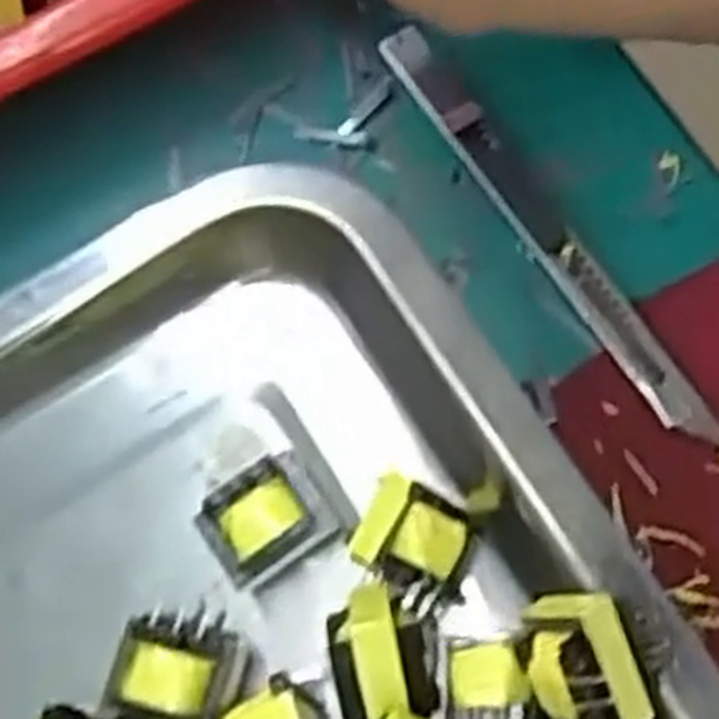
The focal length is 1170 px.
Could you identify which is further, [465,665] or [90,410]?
[90,410]

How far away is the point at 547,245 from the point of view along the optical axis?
27.7cm

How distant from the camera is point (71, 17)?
28.3cm

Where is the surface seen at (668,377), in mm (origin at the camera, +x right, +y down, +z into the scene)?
(70, 4, 261)

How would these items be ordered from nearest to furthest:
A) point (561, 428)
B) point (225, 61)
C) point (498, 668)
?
point (498, 668) → point (561, 428) → point (225, 61)

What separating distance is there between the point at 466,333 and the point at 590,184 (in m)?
0.06

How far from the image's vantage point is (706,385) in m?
0.26

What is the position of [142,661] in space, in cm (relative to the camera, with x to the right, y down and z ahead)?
(-4.2, 5.9, 24.7)

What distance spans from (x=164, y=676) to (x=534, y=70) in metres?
0.17

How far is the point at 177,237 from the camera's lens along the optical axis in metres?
0.28

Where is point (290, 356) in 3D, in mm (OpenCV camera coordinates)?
(-16, -1, 277)

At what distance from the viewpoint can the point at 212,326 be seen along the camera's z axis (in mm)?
282

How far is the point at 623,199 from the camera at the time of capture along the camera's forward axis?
28.0cm

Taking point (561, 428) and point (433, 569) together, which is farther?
point (561, 428)

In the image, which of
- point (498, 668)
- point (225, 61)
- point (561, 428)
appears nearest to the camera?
point (498, 668)

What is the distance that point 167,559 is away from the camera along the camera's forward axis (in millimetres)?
273

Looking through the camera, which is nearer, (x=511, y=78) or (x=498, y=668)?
(x=498, y=668)

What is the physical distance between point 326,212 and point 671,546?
0.11 metres

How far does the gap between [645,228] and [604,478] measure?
6.3 centimetres

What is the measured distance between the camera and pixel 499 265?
0.921 ft

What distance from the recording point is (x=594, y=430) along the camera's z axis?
10.38 inches

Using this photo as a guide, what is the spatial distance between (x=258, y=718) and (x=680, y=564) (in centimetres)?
9.2

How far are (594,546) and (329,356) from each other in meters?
0.08
